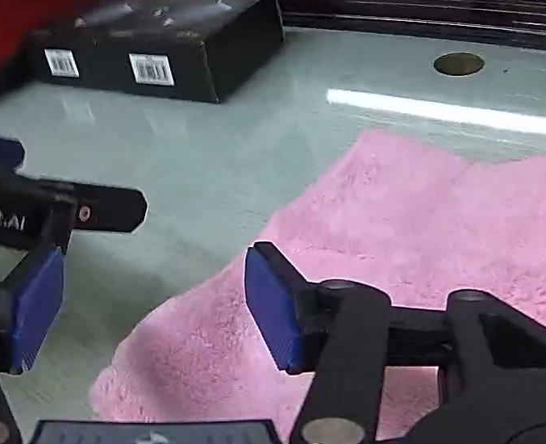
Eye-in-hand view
Can the camera see the pink towel right now? Answer: yes
